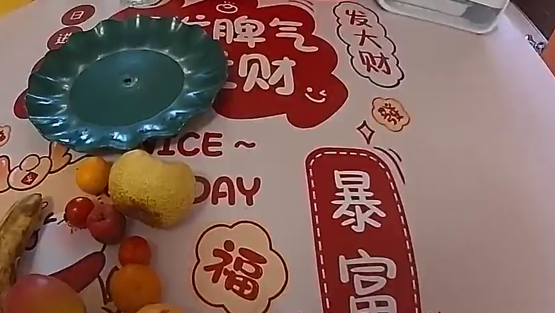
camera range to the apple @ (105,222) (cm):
32.1
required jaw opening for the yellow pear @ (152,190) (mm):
71
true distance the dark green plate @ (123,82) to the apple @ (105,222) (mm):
201
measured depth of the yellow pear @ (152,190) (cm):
30.0
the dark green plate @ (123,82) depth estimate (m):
0.441
